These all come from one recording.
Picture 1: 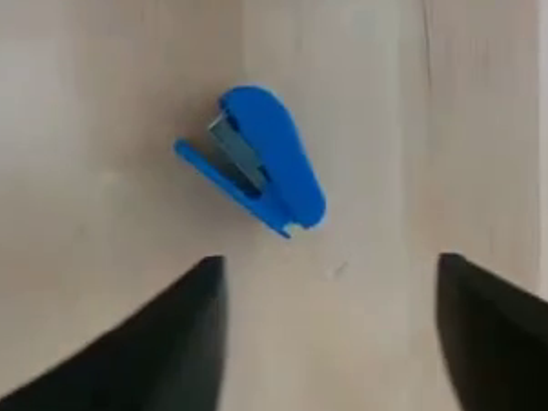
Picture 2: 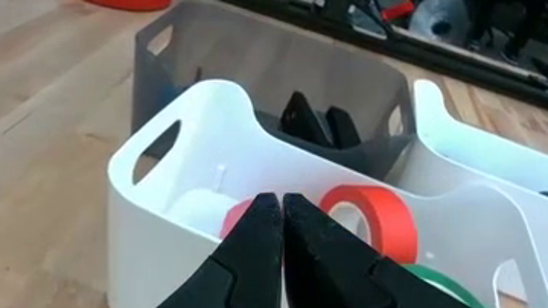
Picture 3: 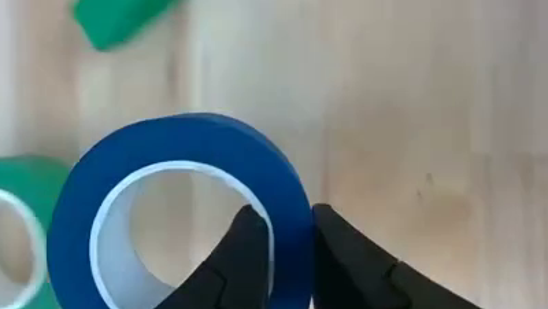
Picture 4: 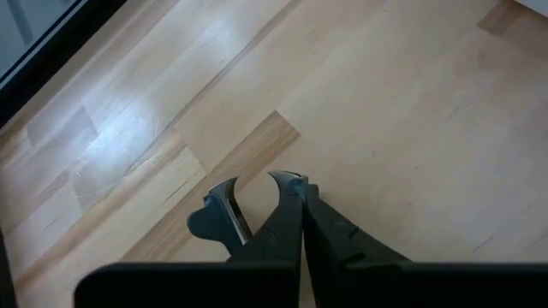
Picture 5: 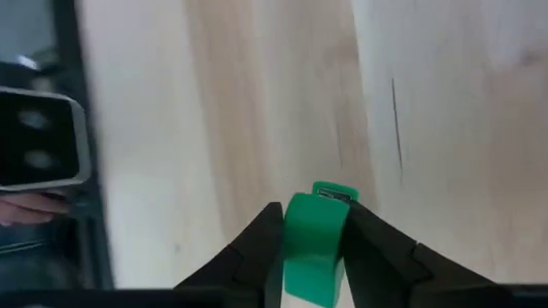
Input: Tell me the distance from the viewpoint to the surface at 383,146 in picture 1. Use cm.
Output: I'd estimate 16.5cm.
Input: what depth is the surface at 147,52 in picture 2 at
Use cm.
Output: About 33.3cm from the camera.
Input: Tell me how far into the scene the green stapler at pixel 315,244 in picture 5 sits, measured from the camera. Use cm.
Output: That's 9.3cm.
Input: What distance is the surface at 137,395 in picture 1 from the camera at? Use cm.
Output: About 6.1cm.
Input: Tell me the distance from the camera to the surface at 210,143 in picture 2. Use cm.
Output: It's roughly 31.4cm from the lens.
